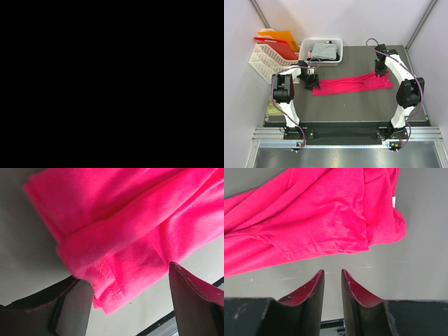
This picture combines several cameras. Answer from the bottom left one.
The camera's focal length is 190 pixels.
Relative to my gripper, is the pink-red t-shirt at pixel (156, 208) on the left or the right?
right

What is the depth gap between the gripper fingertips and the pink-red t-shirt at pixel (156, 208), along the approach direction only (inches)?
approximately 0.6 inches

